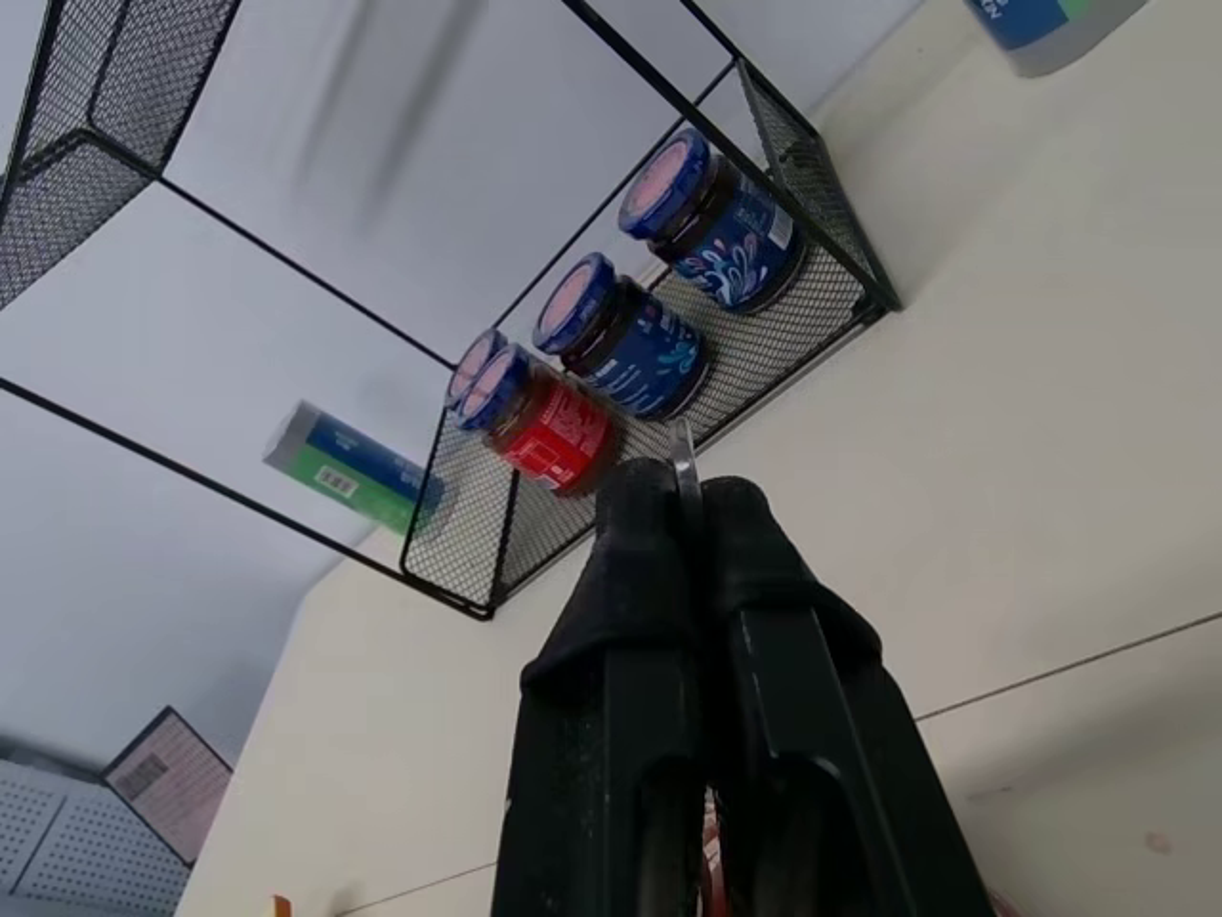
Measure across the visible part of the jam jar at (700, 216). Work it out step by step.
Actual size ≈ 9.2 cm
Endpoints: (645, 168), (784, 291)
Apparent size = √((784 − 645)² + (291 − 168)²) = 186 px
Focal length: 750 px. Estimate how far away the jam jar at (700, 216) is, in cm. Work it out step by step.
Distance from the camera = focal length × actual size ÷ apparent size = 750 × 9.2 ÷ 186 = 37.1 cm
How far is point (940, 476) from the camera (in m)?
0.242
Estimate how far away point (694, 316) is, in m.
0.441
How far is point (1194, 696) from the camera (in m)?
0.159
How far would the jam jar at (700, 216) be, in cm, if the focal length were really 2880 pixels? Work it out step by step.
Distance from the camera = focal length × actual size ÷ apparent size = 2880 × 9.2 ÷ 186 = 142.5 cm
